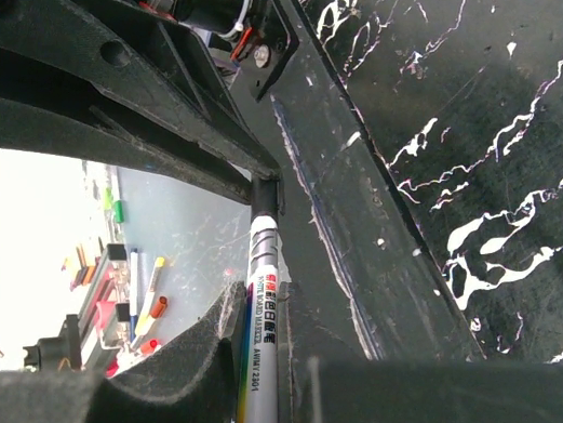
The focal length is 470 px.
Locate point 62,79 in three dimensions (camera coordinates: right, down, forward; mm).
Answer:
(-80, -48, 174)

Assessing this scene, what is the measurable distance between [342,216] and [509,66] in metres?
0.144

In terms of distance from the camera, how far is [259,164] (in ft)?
0.638

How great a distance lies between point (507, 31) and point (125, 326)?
0.638 m

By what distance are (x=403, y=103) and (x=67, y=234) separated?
2.389 metres

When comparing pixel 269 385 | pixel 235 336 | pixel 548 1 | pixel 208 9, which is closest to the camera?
pixel 269 385

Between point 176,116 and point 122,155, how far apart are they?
27 millimetres

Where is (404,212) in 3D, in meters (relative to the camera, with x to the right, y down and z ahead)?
(0.076, 0.001, 0.289)

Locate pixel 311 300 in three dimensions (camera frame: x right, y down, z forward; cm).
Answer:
(2.3, 6.8, 35.4)

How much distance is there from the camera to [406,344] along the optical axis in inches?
11.03

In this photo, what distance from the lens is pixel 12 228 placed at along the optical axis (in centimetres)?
225.7

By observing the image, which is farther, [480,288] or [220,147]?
[480,288]

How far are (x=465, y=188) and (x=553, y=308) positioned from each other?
0.075m

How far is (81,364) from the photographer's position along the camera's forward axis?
86.5 centimetres

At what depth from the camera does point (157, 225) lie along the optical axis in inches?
25.53

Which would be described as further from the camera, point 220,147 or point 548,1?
point 548,1

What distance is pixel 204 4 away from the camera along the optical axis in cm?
42.3

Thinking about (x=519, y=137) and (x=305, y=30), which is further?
(x=305, y=30)

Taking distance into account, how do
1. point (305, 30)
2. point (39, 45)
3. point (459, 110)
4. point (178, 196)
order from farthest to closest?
point (178, 196), point (305, 30), point (459, 110), point (39, 45)

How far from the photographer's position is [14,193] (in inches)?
93.39

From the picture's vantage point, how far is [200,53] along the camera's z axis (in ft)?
0.697

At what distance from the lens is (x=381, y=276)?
30.1 centimetres

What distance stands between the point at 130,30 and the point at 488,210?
0.188 metres
